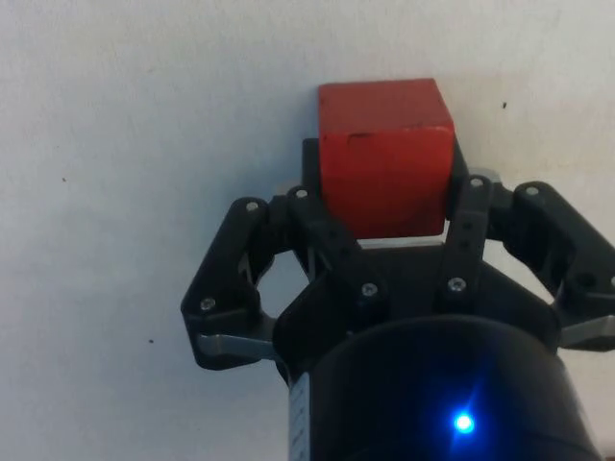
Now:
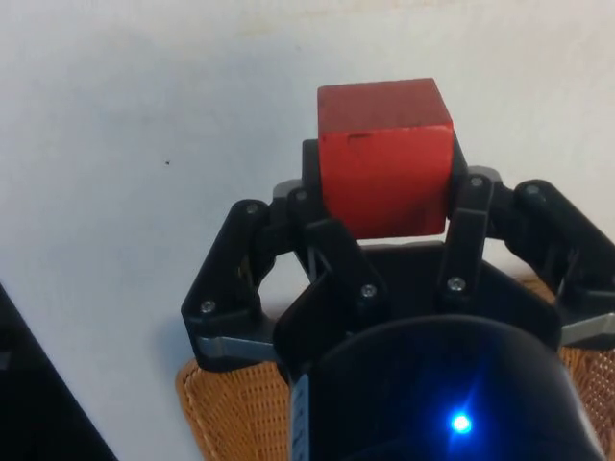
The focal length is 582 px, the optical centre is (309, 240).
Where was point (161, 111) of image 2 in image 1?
[139, 292]
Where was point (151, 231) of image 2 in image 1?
[138, 407]
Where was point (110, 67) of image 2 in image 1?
[74, 249]
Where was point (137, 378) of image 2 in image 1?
out of view
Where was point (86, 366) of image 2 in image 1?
out of view
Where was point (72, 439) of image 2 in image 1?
out of view
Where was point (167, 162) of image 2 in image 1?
[150, 341]
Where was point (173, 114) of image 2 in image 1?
[152, 295]
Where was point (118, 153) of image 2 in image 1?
[92, 332]
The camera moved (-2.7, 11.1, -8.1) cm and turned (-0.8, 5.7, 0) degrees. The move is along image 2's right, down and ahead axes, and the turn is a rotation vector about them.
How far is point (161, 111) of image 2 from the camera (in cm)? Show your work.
Same point in image 1: (139, 292)
Lens distortion: small
Without the rotation = (139, 292) rotated by (0.8, -5.7, 0) degrees = (74, 285)
Disparity in y = 285 - 111 = 174 px
Pixels from centre = 285 - 240 = 45 px
Depth = (focal length × move down - pixels from centre × move ahead) / disparity = (582 × 11.1 - 45 × (-8.1)) / 174 = (6460.2 - (-364.5)) / 174 = 6824.7 / 174 = 39.2 cm
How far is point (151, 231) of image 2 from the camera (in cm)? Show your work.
Same point in image 1: (138, 407)
Lens distortion: small
Without the rotation = (138, 407) rotated by (0.8, -5.7, 0) degrees = (74, 404)
Disparity in y = 404 - 231 = 173 px
Pixels from centre = 404 - 240 = 164 px
Depth = (focal length × move down - pixels from centre × move ahead) / disparity = (582 × 11.1 - 164 × (-8.1)) / 173 = (6460.2 - (-1328.4)) / 173 = 7788.6 / 173 = 45.0 cm
